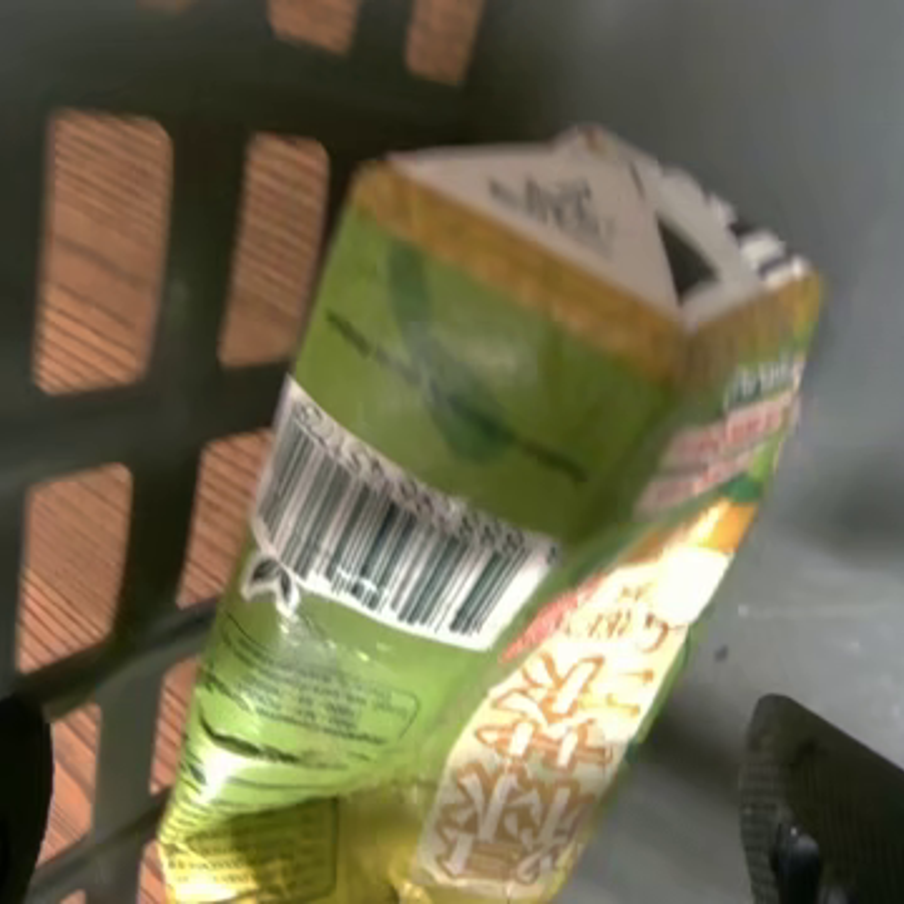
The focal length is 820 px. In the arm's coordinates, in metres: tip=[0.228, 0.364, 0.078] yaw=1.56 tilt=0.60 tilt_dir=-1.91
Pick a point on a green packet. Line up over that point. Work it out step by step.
Green packet: at (536, 415)
Where the gripper would land: (385, 728)
Offset right in the picture: about 0.018 m
Offset up in the picture: about 0.042 m
Picture right, in the arm's axes = (cos(yaw), sin(yaw)) = (cos(1.56), sin(1.56)) = (0.011, 1.000)
Picture up, in the arm's axes = (-sin(yaw), cos(yaw)) = (-1.000, 0.011)
Move = offset right * picture right + offset up * picture up = 0.018 * (0.011, 1.000) + 0.042 * (-1.000, 0.011) = (-0.042, 0.018) m
New position = tip + move = (0.228, 0.364) + (-0.042, 0.018) = (0.186, 0.382) m
Distance to move = sqrt((-0.042)^2 + 0.018^2) = 0.046 m
Lined up before moving (within 0.02 m)? 0.046 >= 0.02, so no
